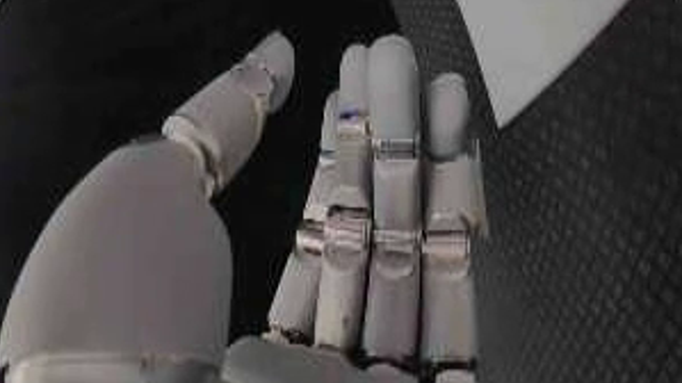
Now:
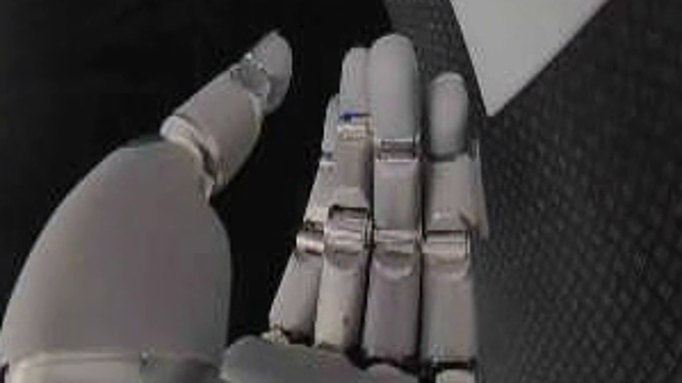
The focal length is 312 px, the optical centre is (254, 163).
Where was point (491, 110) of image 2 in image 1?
[502, 122]
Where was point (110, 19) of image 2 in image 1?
[119, 23]
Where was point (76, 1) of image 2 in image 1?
[85, 5]
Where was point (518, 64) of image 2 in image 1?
[528, 76]
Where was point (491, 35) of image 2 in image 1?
[501, 47]
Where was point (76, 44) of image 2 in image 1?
[85, 48]
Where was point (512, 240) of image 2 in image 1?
[520, 247]
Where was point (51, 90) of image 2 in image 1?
[59, 92]
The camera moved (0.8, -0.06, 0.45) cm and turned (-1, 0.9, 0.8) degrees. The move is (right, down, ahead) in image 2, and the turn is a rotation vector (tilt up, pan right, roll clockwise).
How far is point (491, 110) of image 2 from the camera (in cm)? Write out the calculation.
Same point in image 1: (502, 122)
Lens distortion: too large to triangulate
Depth by eye ≈ 17.8 cm
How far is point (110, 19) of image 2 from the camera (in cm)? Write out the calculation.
Same point in image 1: (119, 23)
Lens distortion: too large to triangulate
Depth by eye ≈ 108.1 cm
